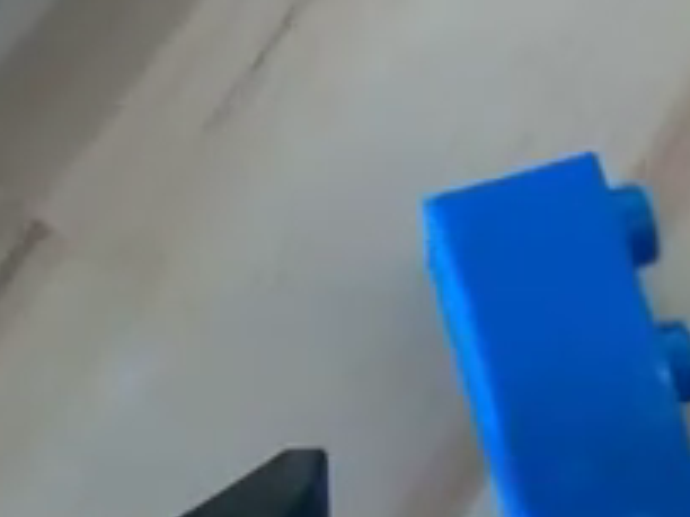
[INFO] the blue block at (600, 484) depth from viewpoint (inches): 4.3
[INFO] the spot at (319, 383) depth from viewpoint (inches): 5.7
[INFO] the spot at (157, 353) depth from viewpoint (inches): 5.9
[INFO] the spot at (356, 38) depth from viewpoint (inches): 6.1
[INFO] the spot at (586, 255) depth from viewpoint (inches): 4.4
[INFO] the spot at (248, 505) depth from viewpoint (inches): 3.6
